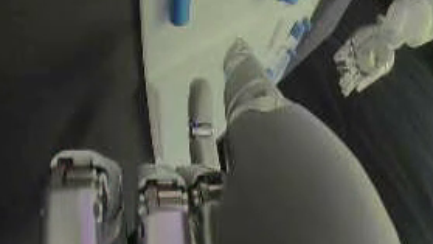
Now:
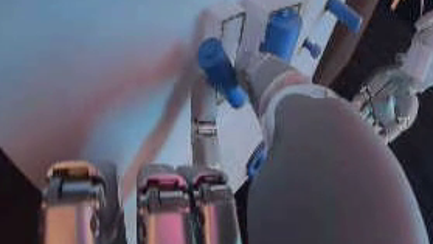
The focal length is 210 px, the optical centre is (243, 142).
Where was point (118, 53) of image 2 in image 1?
out of view
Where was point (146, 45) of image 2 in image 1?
out of view
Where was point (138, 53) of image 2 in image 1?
out of view
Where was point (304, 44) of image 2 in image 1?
out of view
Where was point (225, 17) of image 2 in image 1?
out of view
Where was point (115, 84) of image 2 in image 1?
out of view
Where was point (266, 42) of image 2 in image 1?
out of view
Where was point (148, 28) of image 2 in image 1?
out of view
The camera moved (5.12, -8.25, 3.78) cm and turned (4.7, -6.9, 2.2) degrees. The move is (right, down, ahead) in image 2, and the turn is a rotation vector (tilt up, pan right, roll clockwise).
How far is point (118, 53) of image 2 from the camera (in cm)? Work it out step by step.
Same point in image 1: out of view, so can't triangulate
Estimated depth ≈ 8.2 cm
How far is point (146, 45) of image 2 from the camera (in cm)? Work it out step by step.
Same point in image 1: out of view, so can't triangulate
Estimated depth ≈ 9.2 cm
